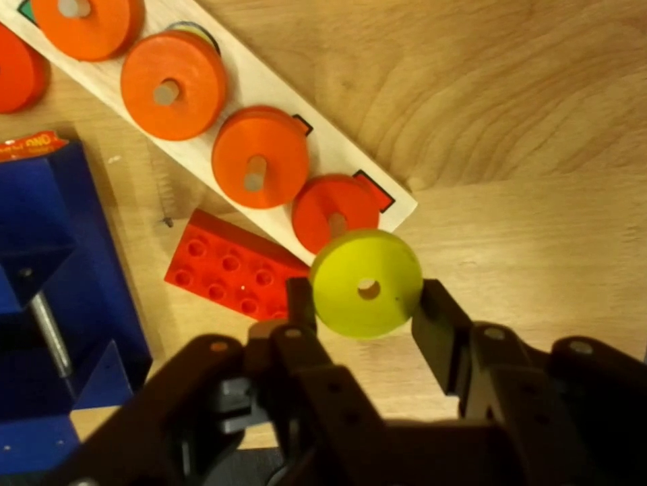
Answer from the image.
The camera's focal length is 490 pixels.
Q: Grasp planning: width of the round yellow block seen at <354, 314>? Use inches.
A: Around 1.4in
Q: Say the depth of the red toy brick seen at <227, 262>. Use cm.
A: Around 22.2cm
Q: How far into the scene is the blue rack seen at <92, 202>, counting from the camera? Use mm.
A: Around 221mm
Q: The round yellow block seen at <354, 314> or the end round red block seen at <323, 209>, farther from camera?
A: The end round red block
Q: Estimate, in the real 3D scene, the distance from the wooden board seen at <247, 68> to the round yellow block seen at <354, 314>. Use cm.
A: Around 10.4cm
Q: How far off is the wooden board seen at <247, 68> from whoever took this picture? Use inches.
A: Around 7.6in
